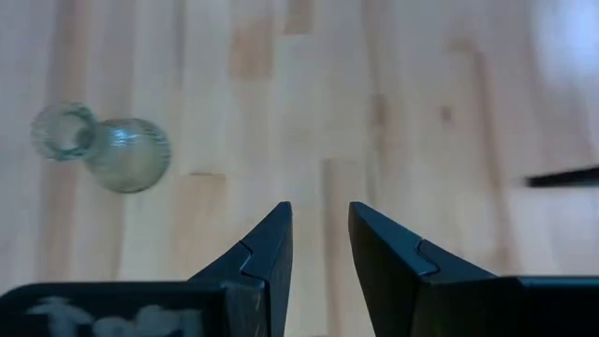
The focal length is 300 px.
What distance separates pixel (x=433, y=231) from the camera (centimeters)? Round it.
It's 28 cm away.
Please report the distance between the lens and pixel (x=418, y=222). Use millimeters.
I'd say 279 mm.
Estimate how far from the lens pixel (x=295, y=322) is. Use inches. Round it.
I'd estimate 10 in.
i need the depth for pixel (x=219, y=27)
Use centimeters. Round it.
30 cm or so.
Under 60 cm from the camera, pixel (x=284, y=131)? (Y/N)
Y
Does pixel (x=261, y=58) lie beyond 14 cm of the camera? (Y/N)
Y
